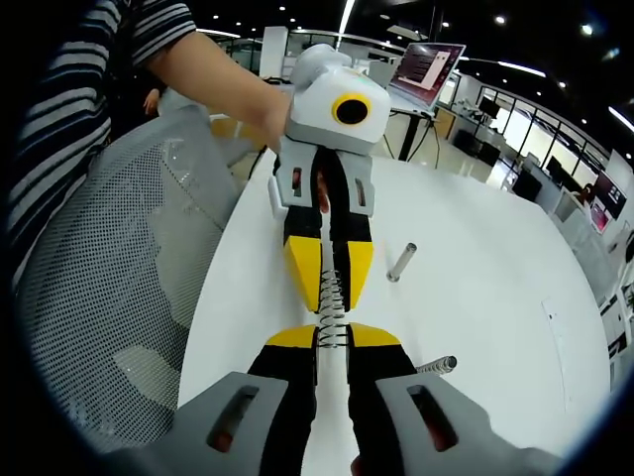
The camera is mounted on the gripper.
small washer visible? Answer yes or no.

No

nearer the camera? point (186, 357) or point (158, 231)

Point (186, 357)

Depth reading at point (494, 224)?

About 38.5 cm

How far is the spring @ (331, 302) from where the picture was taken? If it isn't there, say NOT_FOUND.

About 12.8 cm

